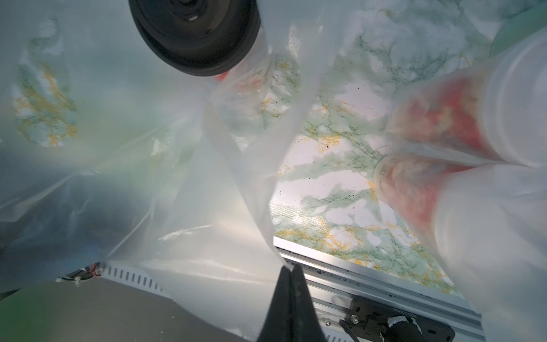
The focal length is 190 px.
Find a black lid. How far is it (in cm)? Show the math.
Position in the image: (200, 34)
Opposite edges: (143, 38), (255, 38)
Size in the image = 255 - 143 = 112 px
Actual size ≈ 7.6 cm
Distance = focal length * actual size / size in the image = 190 * 7.6 / 112 = 12.9 cm
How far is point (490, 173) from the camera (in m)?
0.143
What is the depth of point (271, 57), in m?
0.290
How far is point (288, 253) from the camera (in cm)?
34.1
